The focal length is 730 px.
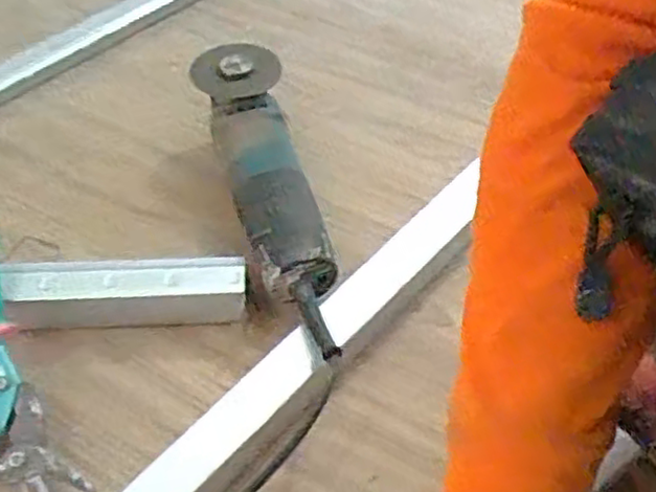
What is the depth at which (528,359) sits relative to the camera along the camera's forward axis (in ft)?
0.963

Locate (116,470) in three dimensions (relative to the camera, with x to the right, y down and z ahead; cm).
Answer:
(-14.7, 15.7, 51.0)

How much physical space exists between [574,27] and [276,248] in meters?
0.311

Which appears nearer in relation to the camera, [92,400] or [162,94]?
[92,400]

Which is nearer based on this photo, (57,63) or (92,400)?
(92,400)

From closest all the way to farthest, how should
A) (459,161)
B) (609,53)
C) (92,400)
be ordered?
(609,53), (92,400), (459,161)

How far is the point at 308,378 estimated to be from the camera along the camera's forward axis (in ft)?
1.698

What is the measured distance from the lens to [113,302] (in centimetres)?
55.6

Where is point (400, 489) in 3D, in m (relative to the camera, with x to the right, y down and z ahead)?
(0.051, 0.171, 0.511)

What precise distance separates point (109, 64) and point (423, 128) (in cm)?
33.7

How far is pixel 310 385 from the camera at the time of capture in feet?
1.686

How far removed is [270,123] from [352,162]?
92 mm

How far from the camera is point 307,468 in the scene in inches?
19.99

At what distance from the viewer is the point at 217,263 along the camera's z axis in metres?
0.575

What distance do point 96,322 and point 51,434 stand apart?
0.089 metres

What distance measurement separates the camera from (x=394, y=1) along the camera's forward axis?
87.8cm

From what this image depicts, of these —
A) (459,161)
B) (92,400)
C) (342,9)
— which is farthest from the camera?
(342,9)

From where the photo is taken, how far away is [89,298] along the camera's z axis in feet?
1.822

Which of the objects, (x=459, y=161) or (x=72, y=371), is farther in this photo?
(x=459, y=161)

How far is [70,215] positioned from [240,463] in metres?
0.313

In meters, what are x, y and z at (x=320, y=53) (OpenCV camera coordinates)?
(-0.008, -0.214, 0.822)

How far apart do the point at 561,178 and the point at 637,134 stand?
4.2 centimetres

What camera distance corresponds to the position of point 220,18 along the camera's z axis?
847mm
